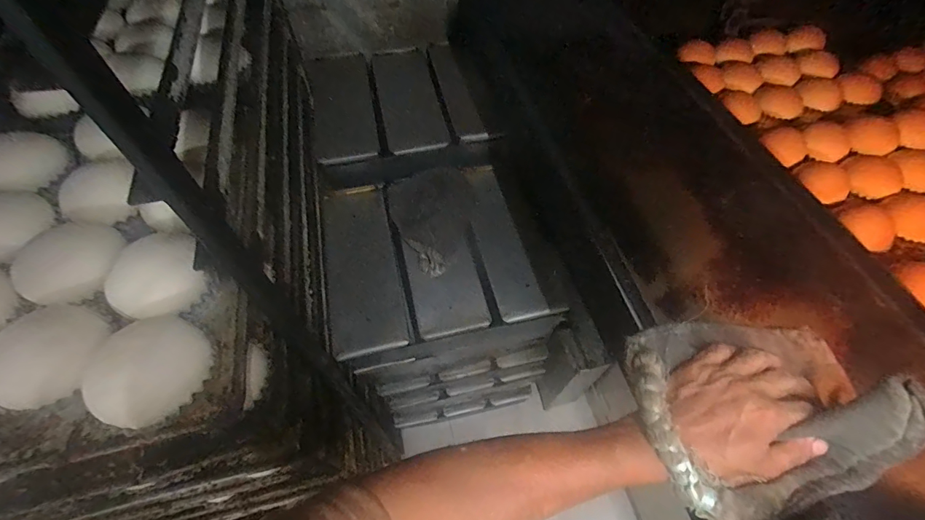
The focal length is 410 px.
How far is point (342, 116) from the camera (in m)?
1.04
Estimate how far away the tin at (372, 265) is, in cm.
80.4
